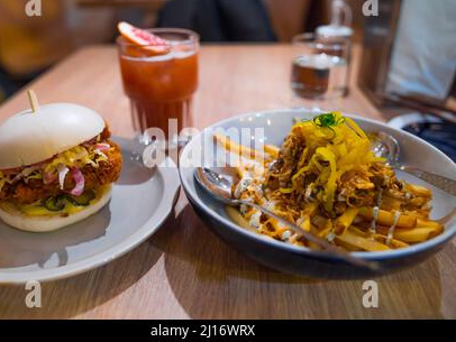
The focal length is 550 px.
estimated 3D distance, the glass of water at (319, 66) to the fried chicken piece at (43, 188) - 40 centimetres
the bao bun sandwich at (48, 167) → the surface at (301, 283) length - 21 centimetres
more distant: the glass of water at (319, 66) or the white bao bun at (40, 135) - the glass of water
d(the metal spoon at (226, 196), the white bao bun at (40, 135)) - 15 centimetres
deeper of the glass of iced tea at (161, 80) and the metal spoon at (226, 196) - the glass of iced tea
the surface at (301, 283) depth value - 40 centimetres
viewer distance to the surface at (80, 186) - 45 centimetres
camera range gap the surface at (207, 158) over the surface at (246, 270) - 7 centimetres
